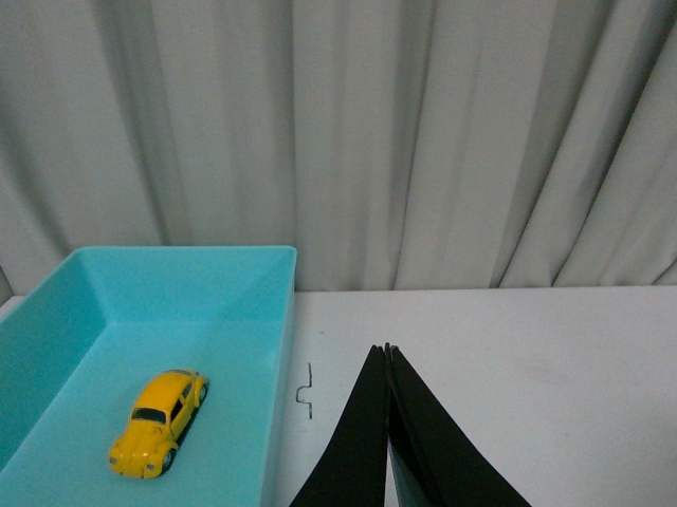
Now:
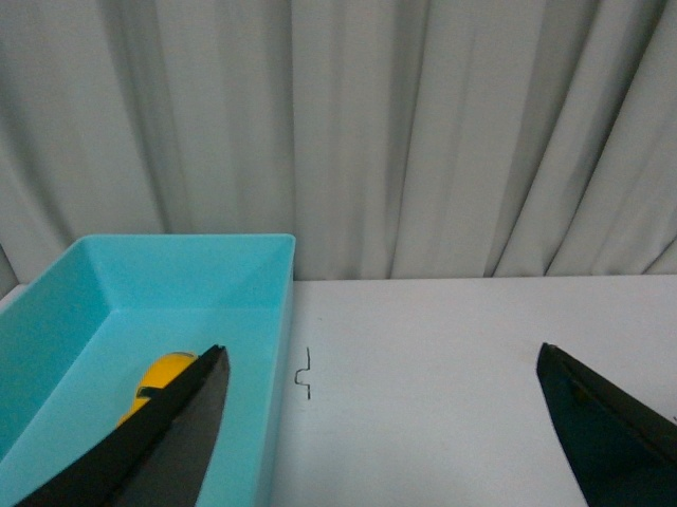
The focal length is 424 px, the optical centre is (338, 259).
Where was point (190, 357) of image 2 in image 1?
[189, 374]
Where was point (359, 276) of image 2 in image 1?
[361, 287]
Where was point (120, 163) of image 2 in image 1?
[116, 173]
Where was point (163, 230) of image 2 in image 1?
[161, 241]
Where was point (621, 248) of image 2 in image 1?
[632, 258]
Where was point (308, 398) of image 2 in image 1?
[310, 418]
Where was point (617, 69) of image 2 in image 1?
[629, 75]
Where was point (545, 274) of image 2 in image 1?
[552, 284]
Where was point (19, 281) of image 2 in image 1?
[15, 292]
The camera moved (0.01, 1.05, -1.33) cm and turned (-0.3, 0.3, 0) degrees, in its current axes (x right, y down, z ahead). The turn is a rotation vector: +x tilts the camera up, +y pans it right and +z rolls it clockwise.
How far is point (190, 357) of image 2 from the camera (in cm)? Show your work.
Match in image 1: (189, 374)
Lens distortion: small
With the camera's turn undone = (189, 374) rotated by (0.3, -0.3, 0) degrees = (187, 372)
Shift in y = 372 - 357 = 15 px
Pixels from centre = 372 - 259 = 113 px
Depth = (focal length × move down - pixels from centre × move ahead) / shift = (424 × 1.05 - 113 × (-1.33)) / 15 = (445.2 - (-150.29)) / 15 = 595.49 / 15 = 39.7 cm
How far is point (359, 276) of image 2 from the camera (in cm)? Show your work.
Match in image 1: (361, 287)
Lens distortion: small
With the camera's turn undone = (361, 287) rotated by (0.3, -0.3, 0) degrees = (359, 285)
Shift in y = 285 - 276 = 9 px, too small to triangulate
Estimated depth ≈ 56.7 cm
